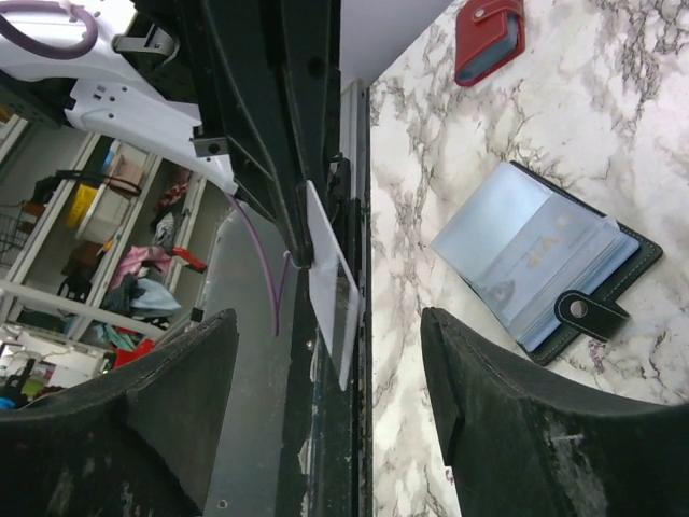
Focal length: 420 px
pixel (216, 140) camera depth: 22.0 cm
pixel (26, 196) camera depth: 210.5 cm
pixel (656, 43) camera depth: 30.7 cm
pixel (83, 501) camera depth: 6.4 cm
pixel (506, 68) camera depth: 43.0 cm
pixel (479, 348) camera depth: 10.2 cm
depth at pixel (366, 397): 41.6 cm
